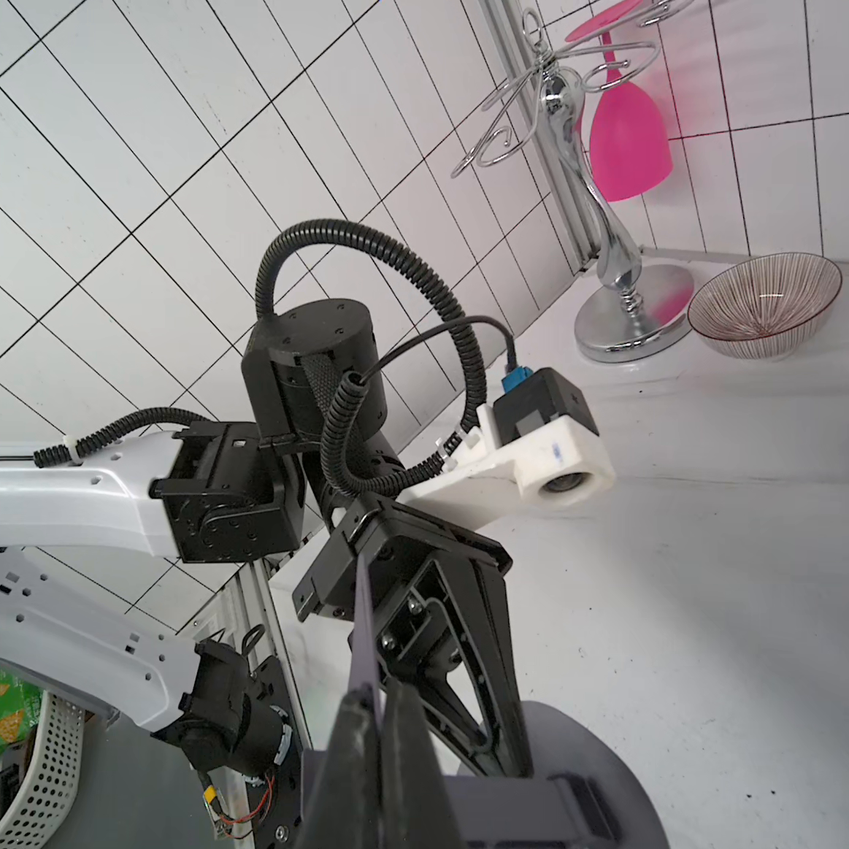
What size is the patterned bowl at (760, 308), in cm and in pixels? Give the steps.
True size ≈ 12.5 cm
Edge pixels: (713, 347), (820, 257)
Size in pixels = sqrt((820 - 713)^2 + (347 - 257)^2) = 140 px
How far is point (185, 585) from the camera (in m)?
0.763
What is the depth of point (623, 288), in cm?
60.6
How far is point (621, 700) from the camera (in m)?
0.375
